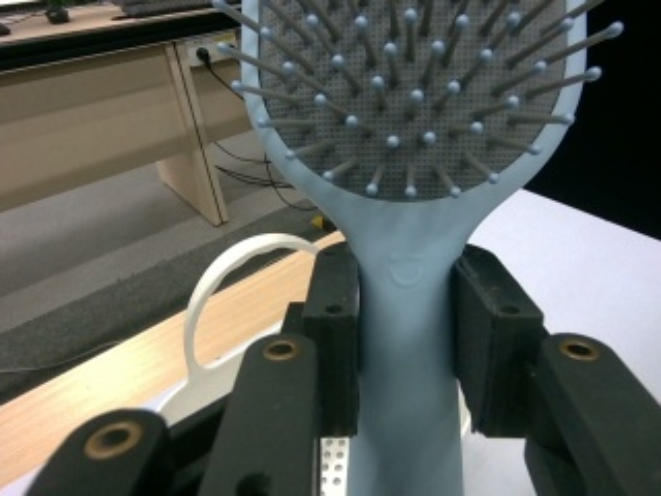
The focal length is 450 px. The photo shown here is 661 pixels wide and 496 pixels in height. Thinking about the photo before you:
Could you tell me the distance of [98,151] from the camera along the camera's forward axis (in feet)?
4.80

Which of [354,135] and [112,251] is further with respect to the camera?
[112,251]

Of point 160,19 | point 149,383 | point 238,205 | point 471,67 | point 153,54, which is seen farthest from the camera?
point 238,205

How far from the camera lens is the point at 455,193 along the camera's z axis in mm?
79

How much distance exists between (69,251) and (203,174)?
584 mm

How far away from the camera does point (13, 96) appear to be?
1272 mm

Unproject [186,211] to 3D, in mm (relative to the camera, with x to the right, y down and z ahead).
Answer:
(-603, -153, 1953)

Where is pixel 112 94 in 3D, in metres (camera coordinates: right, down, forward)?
(-0.656, -0.466, 1.408)

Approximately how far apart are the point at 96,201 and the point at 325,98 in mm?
2262

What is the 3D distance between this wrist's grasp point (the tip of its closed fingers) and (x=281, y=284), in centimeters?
37.2

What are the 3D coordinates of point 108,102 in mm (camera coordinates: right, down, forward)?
(-670, -442, 1412)

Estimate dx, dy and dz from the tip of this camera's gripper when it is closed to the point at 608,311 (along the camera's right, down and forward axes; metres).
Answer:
(0.227, 0.048, 0.264)

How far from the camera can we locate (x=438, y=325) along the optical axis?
0.09 m

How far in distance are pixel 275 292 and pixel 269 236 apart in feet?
0.82

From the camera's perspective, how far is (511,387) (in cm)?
7.6

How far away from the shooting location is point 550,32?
7.5 centimetres

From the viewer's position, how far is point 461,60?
81mm

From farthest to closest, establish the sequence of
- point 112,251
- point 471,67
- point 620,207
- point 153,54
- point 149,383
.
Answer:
point 112,251 → point 153,54 → point 620,207 → point 149,383 → point 471,67

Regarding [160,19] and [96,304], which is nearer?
[160,19]

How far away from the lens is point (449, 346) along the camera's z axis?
0.307 ft

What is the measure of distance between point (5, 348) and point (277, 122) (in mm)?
1620

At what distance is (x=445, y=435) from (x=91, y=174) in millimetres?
1613

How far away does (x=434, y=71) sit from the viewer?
81mm

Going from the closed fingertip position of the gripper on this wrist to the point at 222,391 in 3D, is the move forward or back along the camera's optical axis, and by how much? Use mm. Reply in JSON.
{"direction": "forward", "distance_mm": 126}

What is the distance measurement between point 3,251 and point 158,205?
1.883 feet

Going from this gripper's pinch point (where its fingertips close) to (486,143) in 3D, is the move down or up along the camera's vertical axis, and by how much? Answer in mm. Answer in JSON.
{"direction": "up", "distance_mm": 28}

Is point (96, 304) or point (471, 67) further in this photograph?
point (96, 304)
